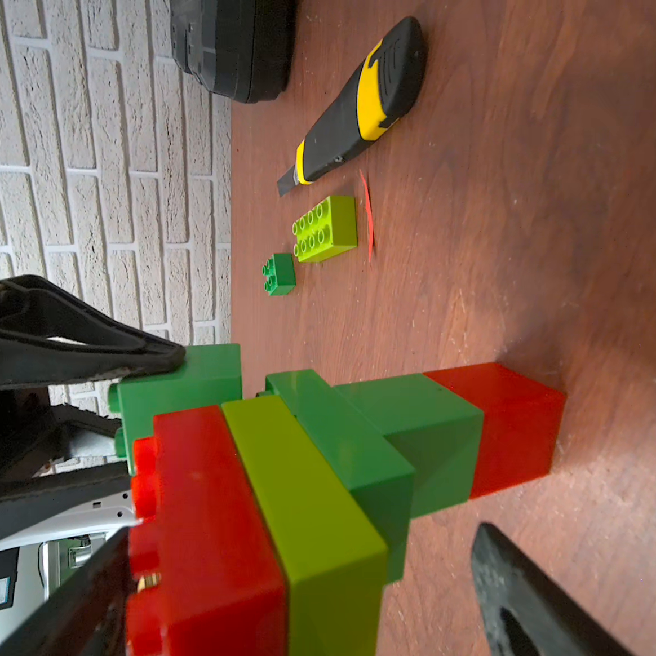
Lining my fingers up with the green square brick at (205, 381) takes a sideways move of 4.1 cm left.
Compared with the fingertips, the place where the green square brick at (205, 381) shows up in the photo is higher.
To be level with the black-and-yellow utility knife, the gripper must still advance 15.6 cm.
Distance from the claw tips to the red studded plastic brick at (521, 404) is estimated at 7.8 cm.
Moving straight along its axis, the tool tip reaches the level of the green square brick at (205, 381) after 5.9 cm.
